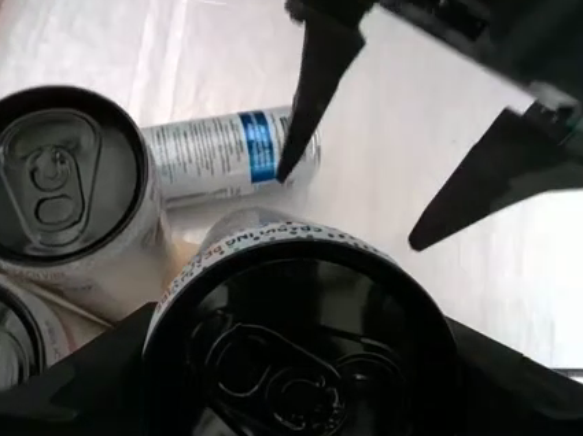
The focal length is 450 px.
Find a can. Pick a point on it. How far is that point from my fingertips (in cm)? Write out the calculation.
Where the fingertips would meet: pixel (271, 320), depth ≈ 11.0 cm
Can: pixel (54, 183), depth ≈ 12.1 cm
Forward = object depth - fingertip depth = 12.1 - 11.0 = 1.1 cm
Right of the fingertips ≈ -5.8 cm
Down from the fingertips ≈ -3.5 cm
Straight-line distance = √(forward² + right² + down²) = √(1.1² + (-5.8)² + (-3.5)²) = 6.9 cm
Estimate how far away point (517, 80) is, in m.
0.106
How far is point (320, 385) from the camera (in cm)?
8.3
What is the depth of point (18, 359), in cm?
10.8
